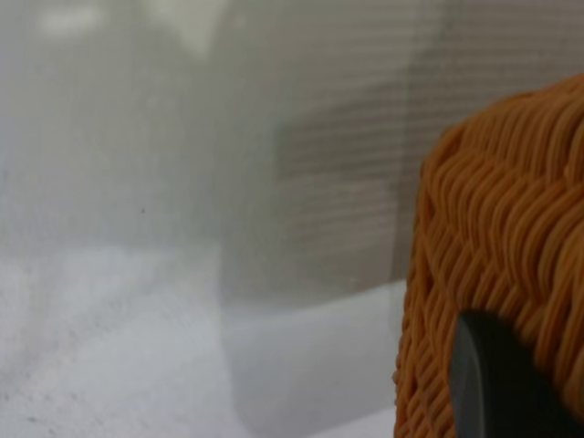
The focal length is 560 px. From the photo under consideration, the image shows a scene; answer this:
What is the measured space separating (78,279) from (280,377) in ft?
0.280

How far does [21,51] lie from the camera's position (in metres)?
0.146

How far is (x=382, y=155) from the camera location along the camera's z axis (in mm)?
200

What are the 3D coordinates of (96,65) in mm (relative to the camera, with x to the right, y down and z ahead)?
(-55, -44, 154)

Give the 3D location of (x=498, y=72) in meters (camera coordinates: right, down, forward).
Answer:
(0.073, -0.056, 0.206)

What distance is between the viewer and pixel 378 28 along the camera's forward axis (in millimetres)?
183

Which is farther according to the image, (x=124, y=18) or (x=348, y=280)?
(x=348, y=280)

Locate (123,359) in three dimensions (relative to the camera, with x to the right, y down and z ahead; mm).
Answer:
(-58, 44, 186)

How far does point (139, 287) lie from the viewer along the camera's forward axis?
0.592 feet

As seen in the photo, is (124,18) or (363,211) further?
(363,211)

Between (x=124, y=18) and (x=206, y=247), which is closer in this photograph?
(x=124, y=18)

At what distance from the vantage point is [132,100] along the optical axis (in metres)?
0.161

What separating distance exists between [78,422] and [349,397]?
10.5cm

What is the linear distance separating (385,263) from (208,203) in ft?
0.248

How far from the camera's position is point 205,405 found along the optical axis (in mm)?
205

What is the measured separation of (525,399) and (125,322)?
129 millimetres

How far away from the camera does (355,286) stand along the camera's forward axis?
0.706 feet

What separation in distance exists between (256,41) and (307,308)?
0.097 meters

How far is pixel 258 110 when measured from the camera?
0.581ft

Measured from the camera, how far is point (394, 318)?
8.98 inches

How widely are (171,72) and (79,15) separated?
2.7 cm
